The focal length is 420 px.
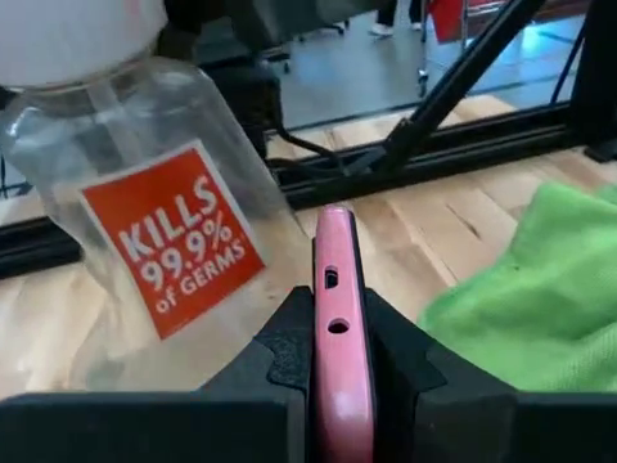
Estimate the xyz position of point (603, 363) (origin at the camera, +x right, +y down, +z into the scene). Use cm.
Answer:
(15.2, 6.8, 21.6)

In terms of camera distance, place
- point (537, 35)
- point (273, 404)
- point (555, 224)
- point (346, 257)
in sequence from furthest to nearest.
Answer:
point (537, 35) → point (555, 224) → point (346, 257) → point (273, 404)

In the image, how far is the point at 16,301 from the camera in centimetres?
36.0

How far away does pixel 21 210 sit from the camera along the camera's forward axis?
19.41 inches

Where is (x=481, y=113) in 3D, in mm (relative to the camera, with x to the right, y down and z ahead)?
(217, -148, 529)

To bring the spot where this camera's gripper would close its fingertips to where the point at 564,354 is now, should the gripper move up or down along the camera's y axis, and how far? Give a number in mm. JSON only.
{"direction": "down", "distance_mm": 50}

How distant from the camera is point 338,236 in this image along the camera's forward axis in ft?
0.359

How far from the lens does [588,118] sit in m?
0.429

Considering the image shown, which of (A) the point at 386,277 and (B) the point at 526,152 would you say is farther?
(B) the point at 526,152

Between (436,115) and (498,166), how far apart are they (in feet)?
0.323

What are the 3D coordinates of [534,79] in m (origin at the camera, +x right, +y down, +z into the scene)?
(1.290, -0.872, 2.409)

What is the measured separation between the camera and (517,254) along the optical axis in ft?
0.962

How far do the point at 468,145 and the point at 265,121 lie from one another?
22.0 centimetres

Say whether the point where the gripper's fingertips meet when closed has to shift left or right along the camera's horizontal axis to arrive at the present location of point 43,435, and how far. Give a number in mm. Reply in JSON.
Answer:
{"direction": "left", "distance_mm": 29}

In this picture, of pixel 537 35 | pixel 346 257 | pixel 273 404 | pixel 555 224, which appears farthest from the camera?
pixel 537 35

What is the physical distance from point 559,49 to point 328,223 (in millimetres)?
3312

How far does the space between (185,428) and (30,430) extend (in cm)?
1.3

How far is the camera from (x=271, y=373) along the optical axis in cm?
6.2

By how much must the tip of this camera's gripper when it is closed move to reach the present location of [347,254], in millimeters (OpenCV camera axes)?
(3, -15, -7)

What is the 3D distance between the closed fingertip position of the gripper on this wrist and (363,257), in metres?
0.244

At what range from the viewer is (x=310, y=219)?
400mm

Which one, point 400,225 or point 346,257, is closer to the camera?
point 346,257

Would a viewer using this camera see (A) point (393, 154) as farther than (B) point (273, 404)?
Yes

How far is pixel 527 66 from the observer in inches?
102.04

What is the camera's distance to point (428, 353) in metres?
0.070

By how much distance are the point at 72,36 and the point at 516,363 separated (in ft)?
0.863

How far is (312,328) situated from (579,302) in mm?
227
